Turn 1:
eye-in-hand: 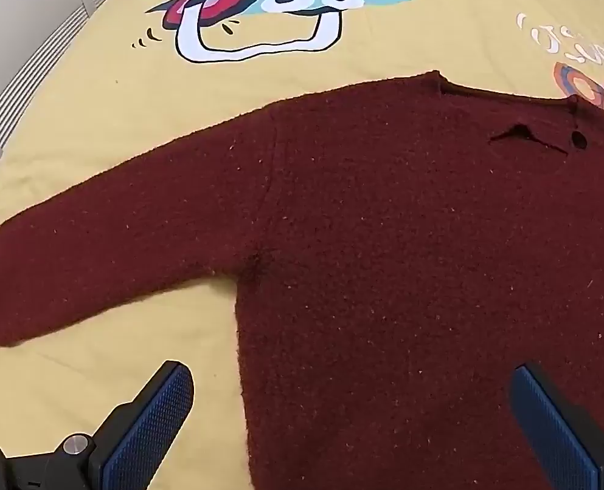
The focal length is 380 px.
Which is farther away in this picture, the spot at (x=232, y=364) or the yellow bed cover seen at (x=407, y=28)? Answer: the yellow bed cover seen at (x=407, y=28)
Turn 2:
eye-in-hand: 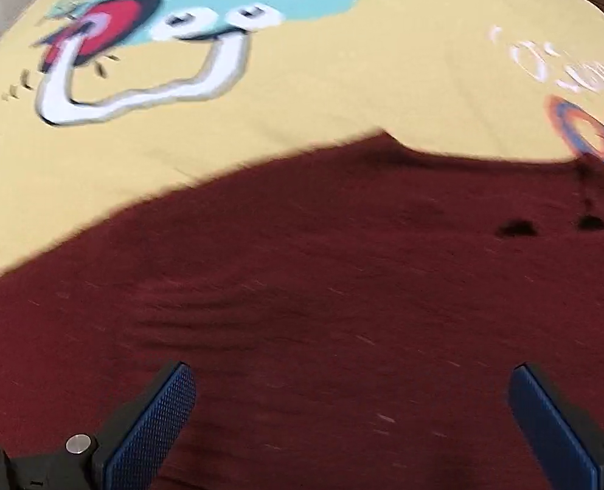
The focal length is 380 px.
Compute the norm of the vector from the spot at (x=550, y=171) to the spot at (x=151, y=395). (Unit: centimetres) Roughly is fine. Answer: 29 centimetres
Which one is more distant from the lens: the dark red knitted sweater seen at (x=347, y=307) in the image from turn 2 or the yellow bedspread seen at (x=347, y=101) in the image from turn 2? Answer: the yellow bedspread
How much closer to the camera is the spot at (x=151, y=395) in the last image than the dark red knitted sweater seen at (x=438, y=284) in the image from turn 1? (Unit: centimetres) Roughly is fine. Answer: 16 centimetres
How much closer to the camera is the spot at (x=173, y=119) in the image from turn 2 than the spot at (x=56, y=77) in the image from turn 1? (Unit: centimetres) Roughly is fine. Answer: 25 centimetres
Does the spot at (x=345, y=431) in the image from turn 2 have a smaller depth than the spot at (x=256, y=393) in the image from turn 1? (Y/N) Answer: Y
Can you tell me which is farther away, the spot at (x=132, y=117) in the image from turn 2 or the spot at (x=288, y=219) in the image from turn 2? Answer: the spot at (x=132, y=117) in the image from turn 2
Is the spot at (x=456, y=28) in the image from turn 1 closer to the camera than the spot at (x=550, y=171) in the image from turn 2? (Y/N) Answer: N
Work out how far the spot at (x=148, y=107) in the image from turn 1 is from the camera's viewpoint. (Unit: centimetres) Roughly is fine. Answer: 41 centimetres
